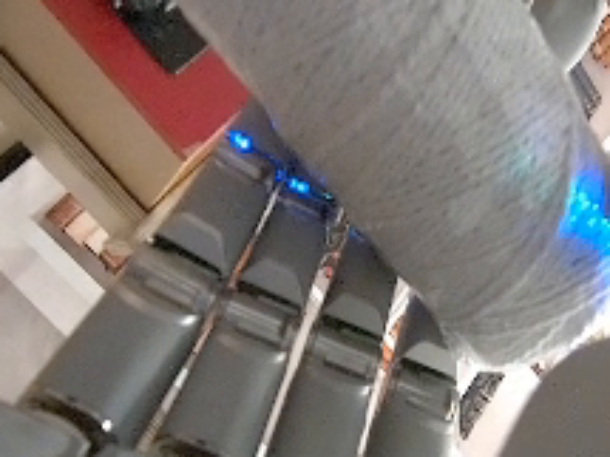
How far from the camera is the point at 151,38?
0.789 ft

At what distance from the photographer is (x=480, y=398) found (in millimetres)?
873

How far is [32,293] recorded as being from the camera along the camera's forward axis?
2.076ft

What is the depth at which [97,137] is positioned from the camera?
0.991 ft

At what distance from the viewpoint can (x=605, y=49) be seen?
3.525 ft

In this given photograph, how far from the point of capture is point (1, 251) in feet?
2.062

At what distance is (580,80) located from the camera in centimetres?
103.5

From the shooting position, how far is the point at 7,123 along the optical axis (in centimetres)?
38.5
